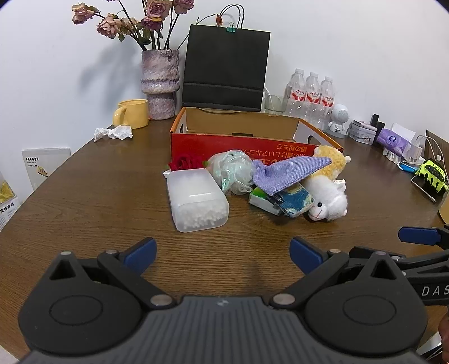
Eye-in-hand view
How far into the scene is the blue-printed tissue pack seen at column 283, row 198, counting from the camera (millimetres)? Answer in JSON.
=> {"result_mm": 265}
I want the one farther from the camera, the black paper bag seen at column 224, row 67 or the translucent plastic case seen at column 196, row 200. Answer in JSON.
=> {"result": "black paper bag"}
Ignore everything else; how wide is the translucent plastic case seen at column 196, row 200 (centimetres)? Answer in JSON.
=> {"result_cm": 6.6}
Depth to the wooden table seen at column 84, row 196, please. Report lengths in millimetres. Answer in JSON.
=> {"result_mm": 283}
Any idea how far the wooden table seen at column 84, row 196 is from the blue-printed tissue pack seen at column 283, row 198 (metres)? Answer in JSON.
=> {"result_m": 0.302}
